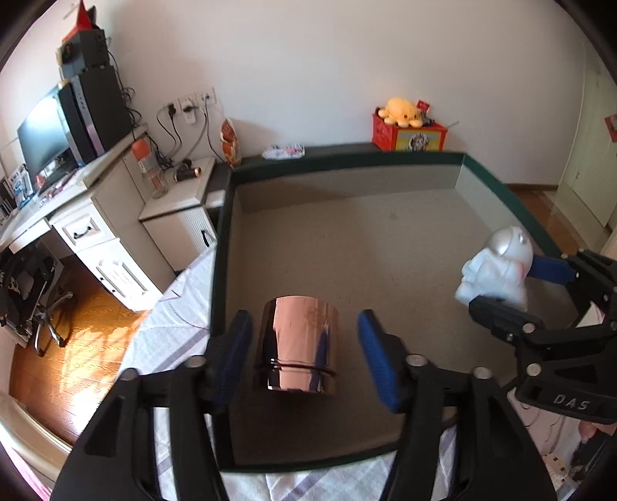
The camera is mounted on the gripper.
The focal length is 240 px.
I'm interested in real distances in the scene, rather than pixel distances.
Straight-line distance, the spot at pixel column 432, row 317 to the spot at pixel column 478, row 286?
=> 1.8 inches.
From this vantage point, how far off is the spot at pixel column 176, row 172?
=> 35.7 inches.
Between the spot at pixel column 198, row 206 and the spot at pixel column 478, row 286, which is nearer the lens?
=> The spot at pixel column 478, row 286.
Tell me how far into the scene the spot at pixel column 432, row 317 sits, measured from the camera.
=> 6.1 inches.
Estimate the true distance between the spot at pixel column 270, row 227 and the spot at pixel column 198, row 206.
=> 27.6 inches.
